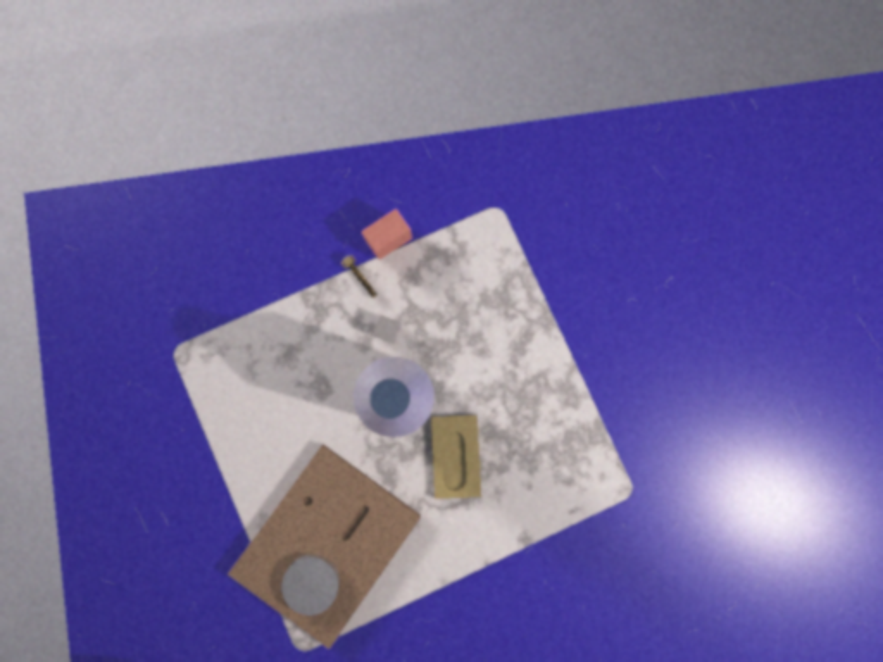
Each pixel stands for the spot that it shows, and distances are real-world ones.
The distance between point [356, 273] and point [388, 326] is 3 in.
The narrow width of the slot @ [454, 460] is 1 in.
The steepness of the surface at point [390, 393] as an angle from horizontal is 0°.
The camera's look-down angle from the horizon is 85°.
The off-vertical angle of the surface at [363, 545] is 90°.
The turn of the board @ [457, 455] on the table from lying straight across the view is 87°.
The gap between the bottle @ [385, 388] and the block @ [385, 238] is 4 in.
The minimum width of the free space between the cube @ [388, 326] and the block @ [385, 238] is 2 in.
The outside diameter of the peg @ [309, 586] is 2 in.
